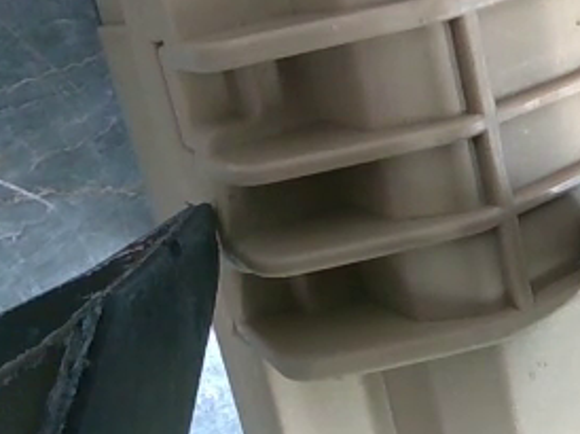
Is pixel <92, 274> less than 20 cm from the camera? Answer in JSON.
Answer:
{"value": true}
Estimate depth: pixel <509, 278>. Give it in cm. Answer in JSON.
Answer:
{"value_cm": 13.7}
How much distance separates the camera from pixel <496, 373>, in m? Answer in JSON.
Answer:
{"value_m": 0.145}
